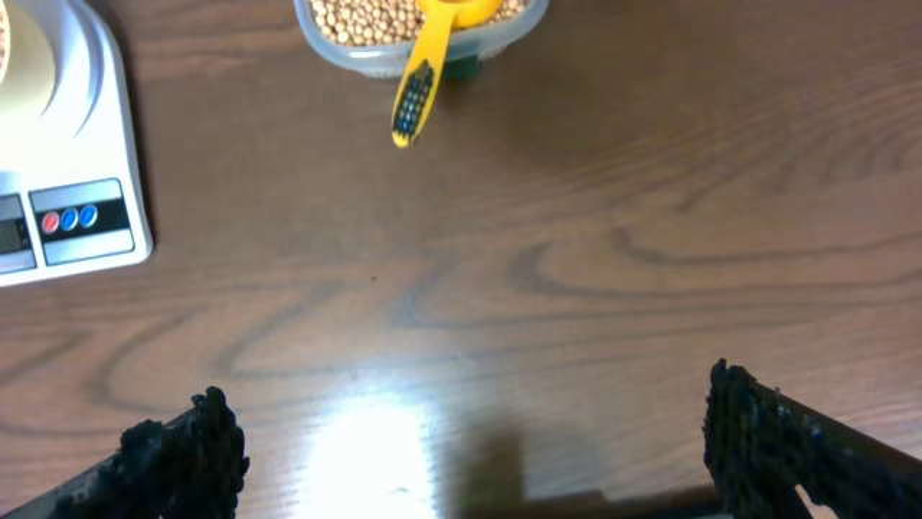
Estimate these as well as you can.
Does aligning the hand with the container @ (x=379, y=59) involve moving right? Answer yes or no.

No

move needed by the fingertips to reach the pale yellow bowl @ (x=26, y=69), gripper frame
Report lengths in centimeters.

left 26.5, up 5.7, forward 23.3

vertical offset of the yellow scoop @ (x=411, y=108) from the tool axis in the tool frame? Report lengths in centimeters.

up 3.7

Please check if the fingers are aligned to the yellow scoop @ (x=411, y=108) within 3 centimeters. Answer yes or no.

No

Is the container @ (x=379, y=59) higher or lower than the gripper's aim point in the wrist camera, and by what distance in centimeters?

up 6.2

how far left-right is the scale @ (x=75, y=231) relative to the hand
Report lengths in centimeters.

left 27.5

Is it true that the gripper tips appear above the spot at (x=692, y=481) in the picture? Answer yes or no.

Yes

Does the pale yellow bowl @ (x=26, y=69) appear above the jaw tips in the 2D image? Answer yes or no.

Yes

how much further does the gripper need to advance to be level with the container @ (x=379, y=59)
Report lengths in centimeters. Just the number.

23.4

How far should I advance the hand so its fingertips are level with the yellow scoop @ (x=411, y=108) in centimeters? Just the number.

20.6

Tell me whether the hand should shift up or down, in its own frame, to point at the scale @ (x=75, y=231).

down

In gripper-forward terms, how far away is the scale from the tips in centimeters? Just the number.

23.5

